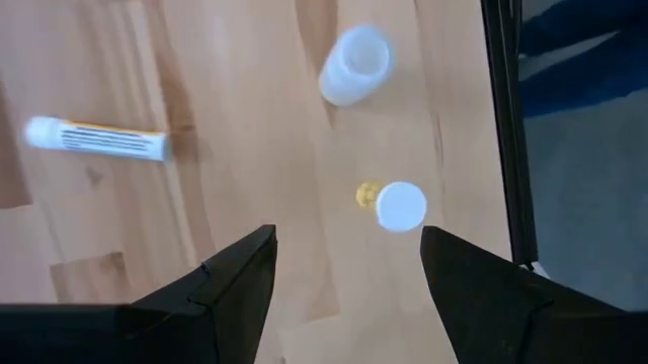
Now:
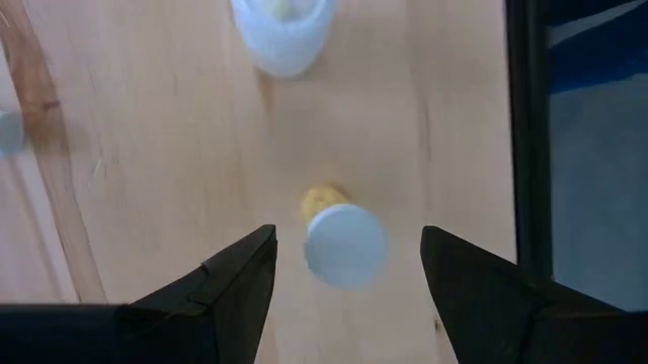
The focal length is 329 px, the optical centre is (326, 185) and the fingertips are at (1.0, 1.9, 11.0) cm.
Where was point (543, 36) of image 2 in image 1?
[516, 72]
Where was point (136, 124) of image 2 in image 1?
[244, 141]
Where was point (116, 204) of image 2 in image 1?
[228, 198]
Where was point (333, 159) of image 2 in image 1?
[376, 161]
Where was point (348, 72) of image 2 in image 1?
[386, 101]
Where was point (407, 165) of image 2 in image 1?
[426, 164]
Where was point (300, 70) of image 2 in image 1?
[355, 101]
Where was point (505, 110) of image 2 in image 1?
[493, 124]
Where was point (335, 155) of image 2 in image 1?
[377, 158]
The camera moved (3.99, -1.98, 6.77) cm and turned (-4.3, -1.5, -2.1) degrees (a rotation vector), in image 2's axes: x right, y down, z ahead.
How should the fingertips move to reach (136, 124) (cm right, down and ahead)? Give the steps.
In image 1: (244, 141)
Lens distortion: small
Corrected for the turn = (244, 141) rotated by (4.3, 1.5, 2.1) degrees = (254, 113)
Disparity in x = 254 - 136 = 118 px
Pixels from centre = 254 - 326 = -72 px
Depth = (focal length * move right - pixels from centre * move ahead) / disparity = (329 * 3.99 - (-72) * 6.77) / 118 = (1312.71 - (-487.44)) / 118 = 1800.15 / 118 = 15.3 cm
Right of the camera = (x - centre x) * depth / focal length = (136 - 326) * 15.3 / 329 = -8.8 cm
Down from the camera = (y - centre y) * depth / focal length = (124 - 185) * 15.3 / 329 = -2.8 cm
Offset = (right, down, depth) - fingertips = (-8.8, -2.8, 15.3) - (1.0, 1.9, 11.0) = (-9.8, -4.7, 4.3) cm
Between the fingers? no
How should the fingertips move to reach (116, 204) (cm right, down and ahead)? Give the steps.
In image 1: (228, 198)
Lens distortion: small
Corrected for the turn = (228, 198) rotated by (4.3, 1.5, 2.1) degrees = (237, 170)
Disparity in x = 237 - 116 = 121 px
Pixels from centre = 237 - 326 = -89 px
Depth = (focal length * move right - pixels from centre * move ahead) / disparity = (329 * 3.99 - (-89) * 6.77) / 121 = (1312.71 - (-602.53)) / 121 = 1915.24 / 121 = 15.8 cm
Right of the camera = (x - centre x) * depth / focal length = (116 - 326) * 15.8 / 329 = -10.1 cm
Down from the camera = (y - centre y) * depth / focal length = (204 - 185) * 15.8 / 329 = 0.9 cm
Offset = (right, down, depth) - fingertips = (-10.1, 0.9, 15.8) - (1.0, 1.9, 11.0) = (-11.1, -1.0, 4.8) cm
Between the fingers? no
